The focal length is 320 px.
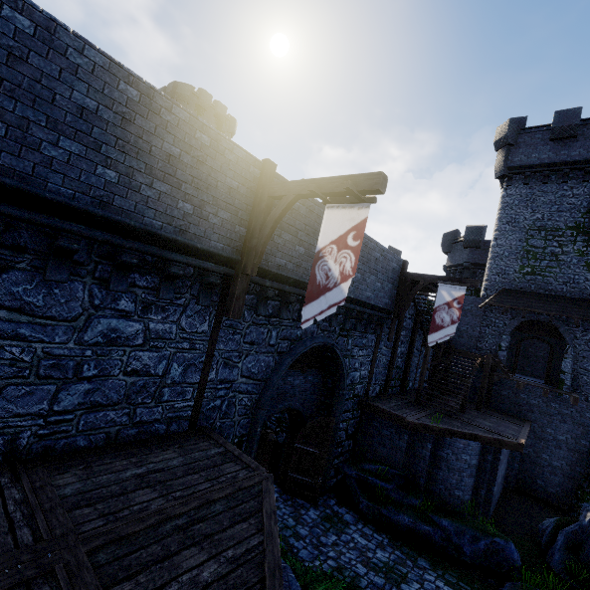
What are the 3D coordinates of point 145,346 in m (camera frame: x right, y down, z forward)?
(-3.23, 1.10, 6.86)

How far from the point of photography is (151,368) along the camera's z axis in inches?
278

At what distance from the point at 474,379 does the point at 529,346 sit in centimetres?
713

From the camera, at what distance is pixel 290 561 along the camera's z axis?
284 inches

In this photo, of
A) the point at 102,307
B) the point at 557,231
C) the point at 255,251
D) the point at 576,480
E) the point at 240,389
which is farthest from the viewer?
the point at 557,231

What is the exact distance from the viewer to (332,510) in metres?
12.8

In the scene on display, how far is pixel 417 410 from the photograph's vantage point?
15.7 metres

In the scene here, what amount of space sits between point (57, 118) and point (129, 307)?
3.43m

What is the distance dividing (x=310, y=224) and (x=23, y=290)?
23.1 ft

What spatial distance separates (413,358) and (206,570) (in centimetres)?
1807

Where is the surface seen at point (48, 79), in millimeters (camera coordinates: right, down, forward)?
(-3629, -3179, 4542)

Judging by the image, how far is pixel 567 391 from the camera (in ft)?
61.4

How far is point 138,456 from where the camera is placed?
21.3 feet

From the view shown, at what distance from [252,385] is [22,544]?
5.98m

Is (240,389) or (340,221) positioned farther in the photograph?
(240,389)

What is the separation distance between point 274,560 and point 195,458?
2868 mm

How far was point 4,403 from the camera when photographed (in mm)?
5206

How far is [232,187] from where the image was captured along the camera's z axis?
7.29 m

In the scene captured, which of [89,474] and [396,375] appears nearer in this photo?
[89,474]

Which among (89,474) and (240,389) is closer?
(89,474)

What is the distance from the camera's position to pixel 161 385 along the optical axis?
24.0 feet

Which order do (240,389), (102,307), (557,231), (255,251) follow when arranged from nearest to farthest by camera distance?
(102,307) < (255,251) < (240,389) < (557,231)

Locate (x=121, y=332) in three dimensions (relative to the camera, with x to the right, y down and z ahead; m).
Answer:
(-3.52, 0.75, 6.44)
